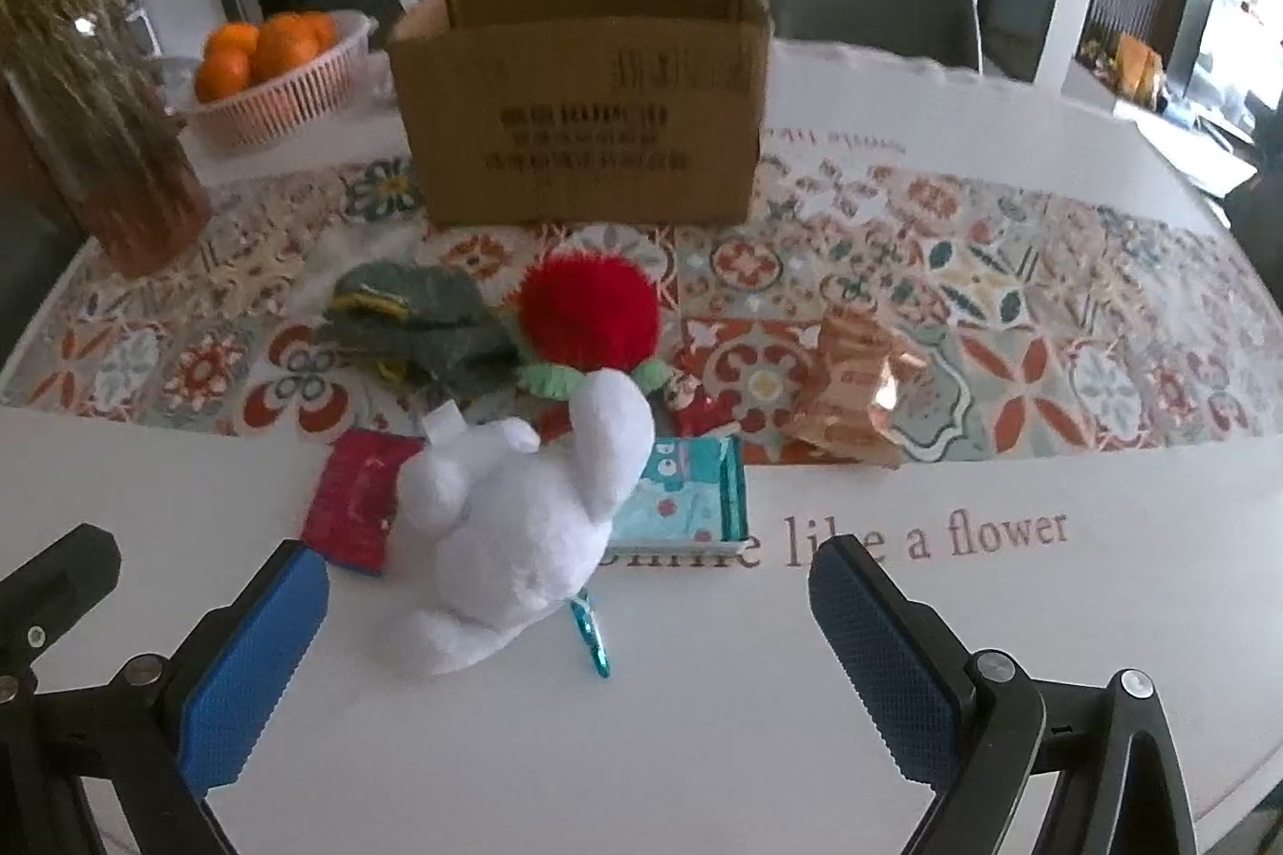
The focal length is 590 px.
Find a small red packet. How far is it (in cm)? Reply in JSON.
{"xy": [353, 510], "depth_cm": 26.6}
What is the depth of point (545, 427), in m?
0.313
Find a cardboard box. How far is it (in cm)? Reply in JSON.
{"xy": [549, 92], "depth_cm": 32.6}
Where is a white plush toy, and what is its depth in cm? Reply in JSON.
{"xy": [517, 514], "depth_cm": 21.4}
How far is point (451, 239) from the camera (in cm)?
41.6
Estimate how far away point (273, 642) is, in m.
0.086
